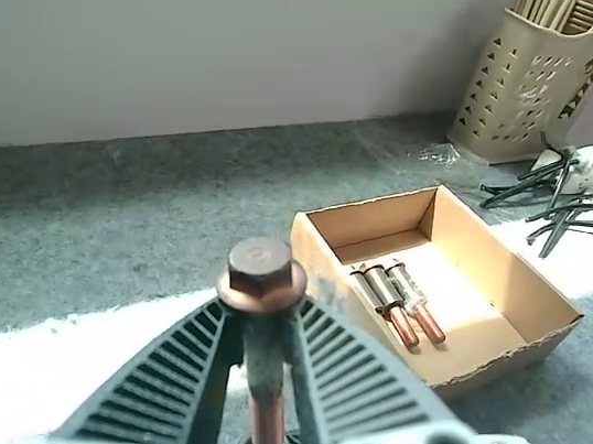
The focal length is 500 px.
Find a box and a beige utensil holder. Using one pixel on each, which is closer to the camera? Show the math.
Box: at (524, 283), depth ≈ 37.6 cm
Beige utensil holder: at (535, 68), depth ≈ 49.5 cm
Comparison: 37.6 < 49.5
Closer to the camera: box
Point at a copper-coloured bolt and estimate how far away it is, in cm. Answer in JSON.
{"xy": [260, 273], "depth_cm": 11.0}
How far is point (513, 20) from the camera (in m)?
0.48
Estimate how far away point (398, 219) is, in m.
0.43
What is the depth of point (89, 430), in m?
0.08
